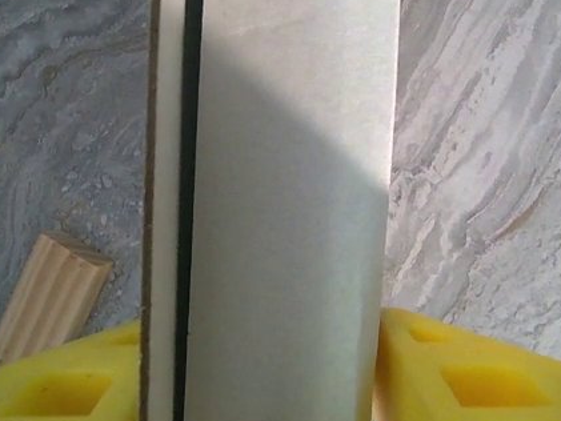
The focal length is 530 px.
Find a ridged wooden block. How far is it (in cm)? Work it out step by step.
Position in the image: (64, 275)
Edges: (13, 292), (82, 324)
Size in the image = √((82 - 13)² + (324 - 292)²) = 76 px
True size ≈ 3.2 cm
Distance = focal length · true size / size in the image = 530 · 3.2 / 76 = 22.3 cm
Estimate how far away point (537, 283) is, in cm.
18.5
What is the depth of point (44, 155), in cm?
23.0
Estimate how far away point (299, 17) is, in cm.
7.1
